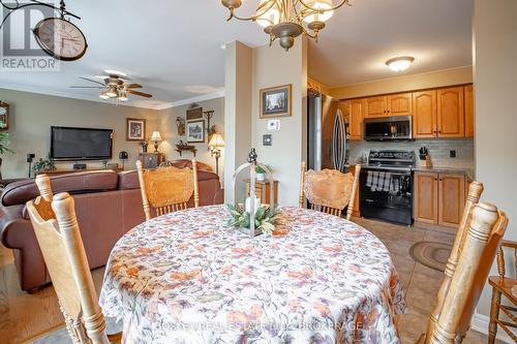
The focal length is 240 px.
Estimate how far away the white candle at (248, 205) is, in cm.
111.9
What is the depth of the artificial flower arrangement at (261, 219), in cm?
109.5
